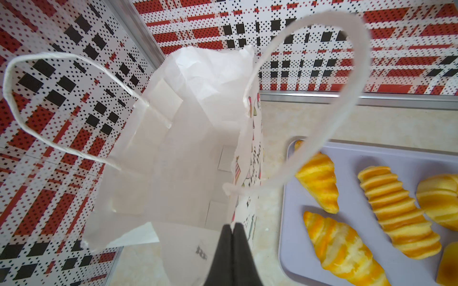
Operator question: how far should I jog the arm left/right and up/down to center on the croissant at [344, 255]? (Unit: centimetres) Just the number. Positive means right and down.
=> (18.0, 18.0)
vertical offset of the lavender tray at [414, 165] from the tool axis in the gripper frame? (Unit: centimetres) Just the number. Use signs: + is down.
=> 10.2
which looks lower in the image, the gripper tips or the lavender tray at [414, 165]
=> the gripper tips
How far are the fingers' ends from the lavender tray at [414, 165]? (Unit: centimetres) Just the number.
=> 44.4
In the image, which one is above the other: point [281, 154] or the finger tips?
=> point [281, 154]
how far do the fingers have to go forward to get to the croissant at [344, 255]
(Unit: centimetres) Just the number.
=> 8.8
